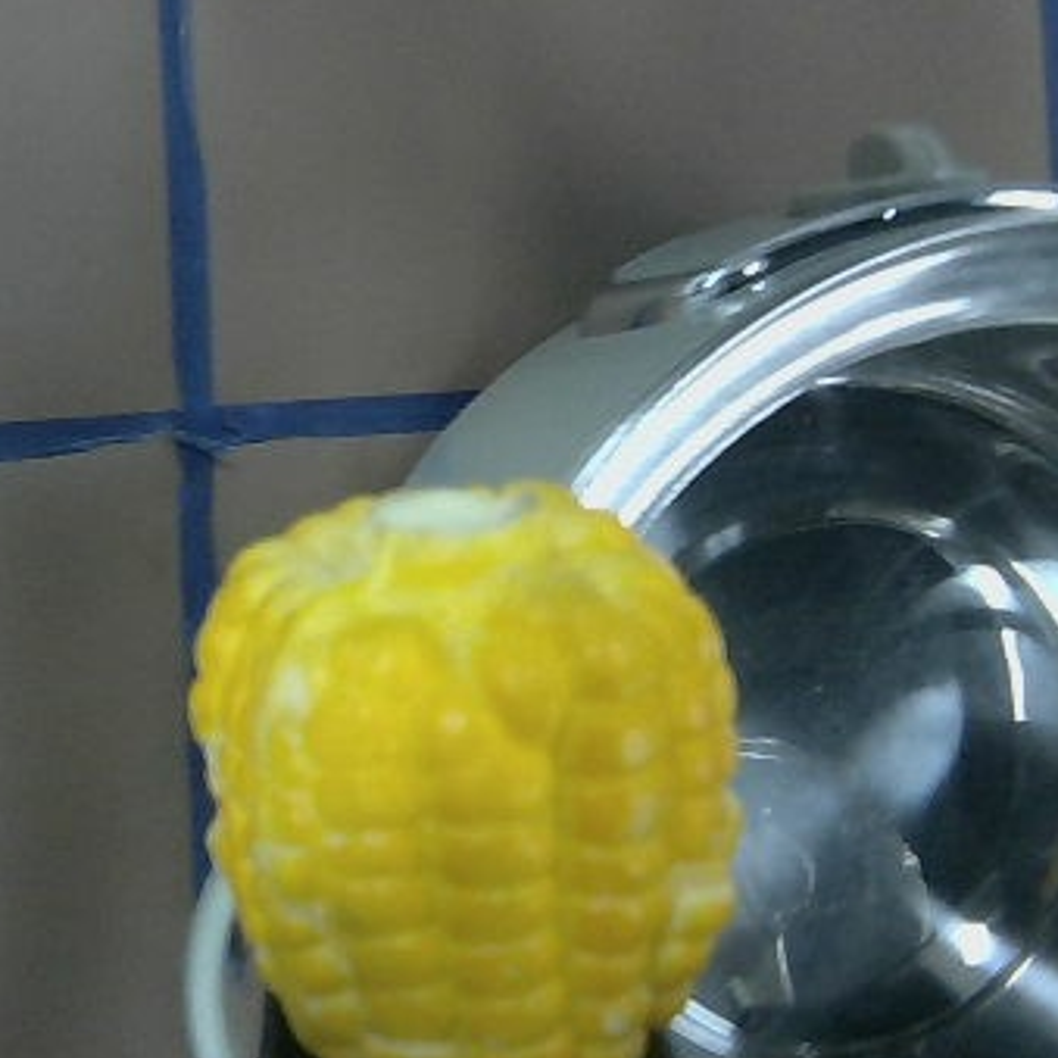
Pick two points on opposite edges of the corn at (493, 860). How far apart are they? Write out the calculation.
Real span ≈ 4.6 cm
Opposite edges: (224, 874), (732, 849)
Apparent span = √((732 − 224)² + (874 − 849)²) = 509 px
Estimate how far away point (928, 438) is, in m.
0.345
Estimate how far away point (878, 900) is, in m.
0.369
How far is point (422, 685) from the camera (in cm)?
11.9
